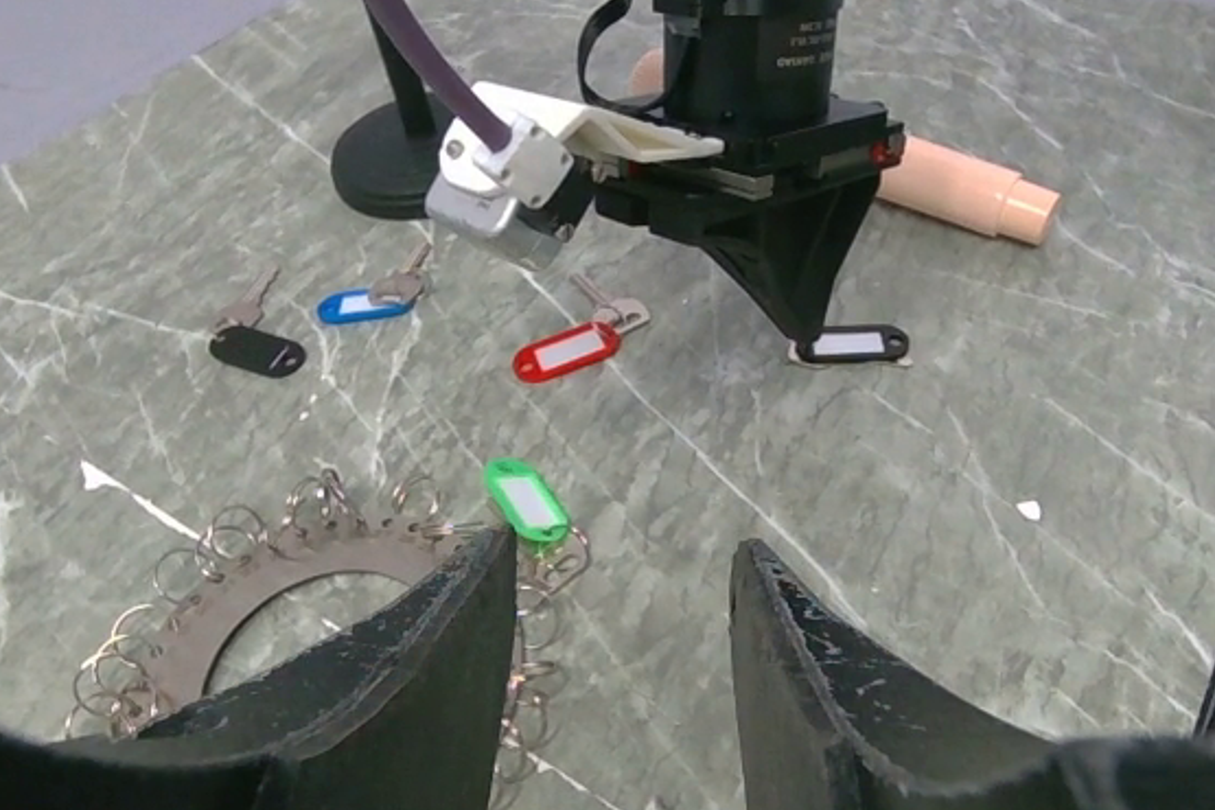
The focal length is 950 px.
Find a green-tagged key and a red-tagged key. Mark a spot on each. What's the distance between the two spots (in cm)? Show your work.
Green-tagged key: at (524, 500), depth ≈ 36.8 cm
Red-tagged key: at (563, 353), depth ≈ 42.7 cm
Gap across the image ≈ 6.3 cm
Depth gap = 42.7 - 36.8 = 5.9 cm
Distance = √(gap across the image² + depth gap²) = √(6.3² + 5.9²) = 8.6 cm
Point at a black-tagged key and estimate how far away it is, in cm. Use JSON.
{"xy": [248, 346], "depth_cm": 44.8}
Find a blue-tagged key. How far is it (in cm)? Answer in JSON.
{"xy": [344, 309], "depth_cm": 46.2}
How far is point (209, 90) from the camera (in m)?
0.630
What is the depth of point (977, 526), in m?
0.350
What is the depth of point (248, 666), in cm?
34.0
